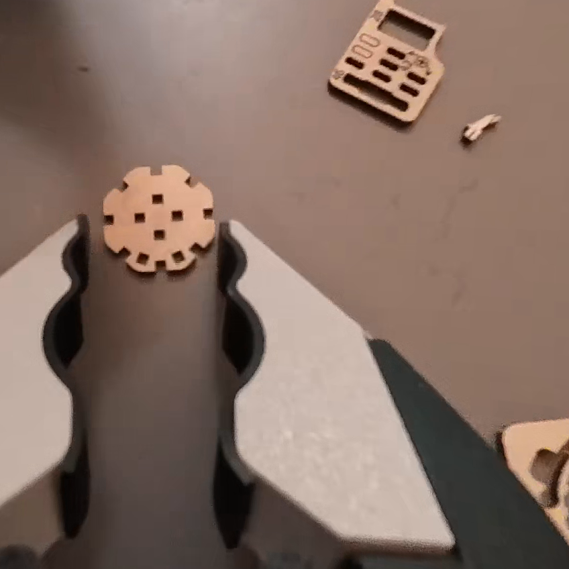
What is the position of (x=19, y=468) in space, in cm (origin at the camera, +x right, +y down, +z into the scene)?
(-3.4, 2.4, 6.4)

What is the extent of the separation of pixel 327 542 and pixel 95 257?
11.0cm

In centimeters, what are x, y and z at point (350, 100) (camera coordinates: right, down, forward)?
(1.8, -5.6, 17.4)

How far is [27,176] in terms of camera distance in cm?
15.3

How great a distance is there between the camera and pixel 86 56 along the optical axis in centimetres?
16.4

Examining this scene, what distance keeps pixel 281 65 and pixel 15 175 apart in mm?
91

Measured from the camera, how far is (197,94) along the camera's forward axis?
16.7 cm

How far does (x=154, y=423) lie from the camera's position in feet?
0.475

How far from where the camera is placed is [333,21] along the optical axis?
0.588ft

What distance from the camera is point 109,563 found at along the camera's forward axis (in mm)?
136

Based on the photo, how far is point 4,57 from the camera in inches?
6.29

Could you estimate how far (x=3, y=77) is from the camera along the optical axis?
0.519ft
